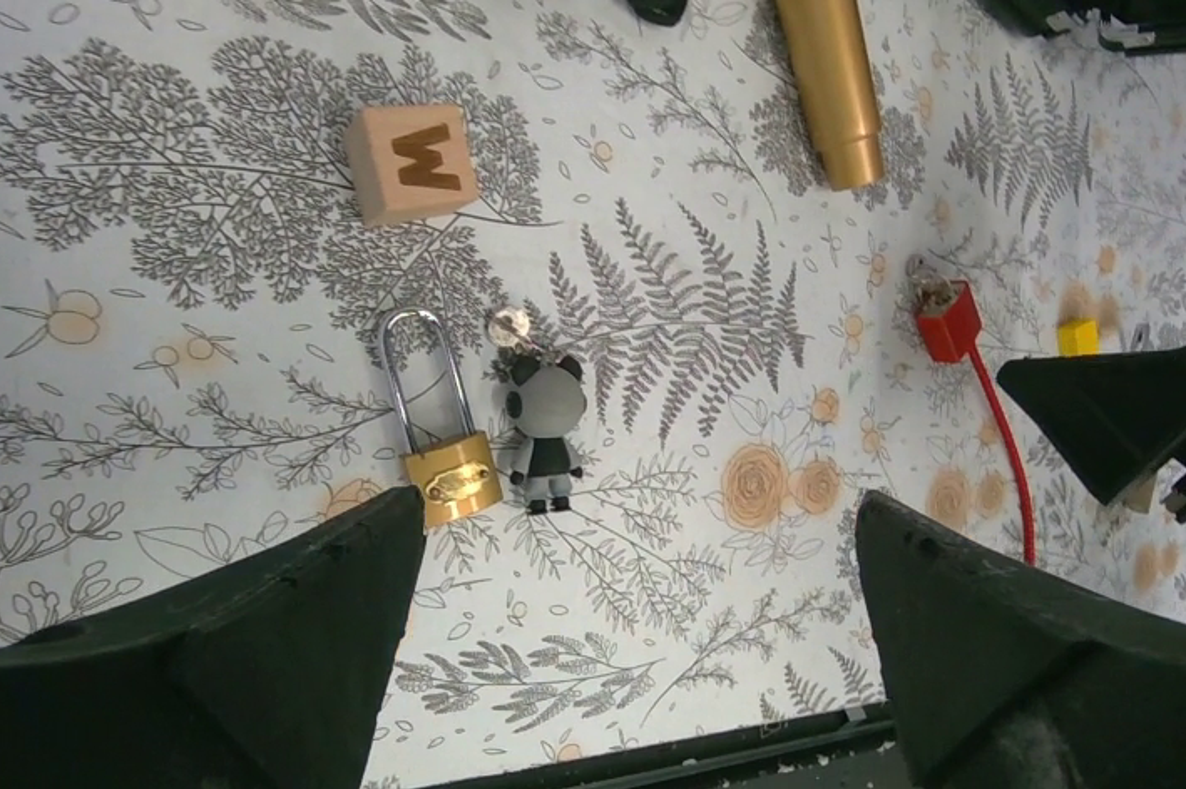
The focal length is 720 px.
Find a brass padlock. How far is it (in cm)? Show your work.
Location: (450, 468)
Edge pixels: (402, 309), (464, 515)
Size in pixels = √((464 − 402)² + (515 − 309)²) = 215 px
True size ≈ 7.3 cm
Distance from the camera = focal length × true size ÷ size in pixels = 720 × 7.3 ÷ 215 = 24.4 cm
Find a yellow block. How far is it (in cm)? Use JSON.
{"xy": [1081, 330], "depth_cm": 45.4}
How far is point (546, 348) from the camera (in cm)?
27.1
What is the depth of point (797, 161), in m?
0.333
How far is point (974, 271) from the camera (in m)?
0.410
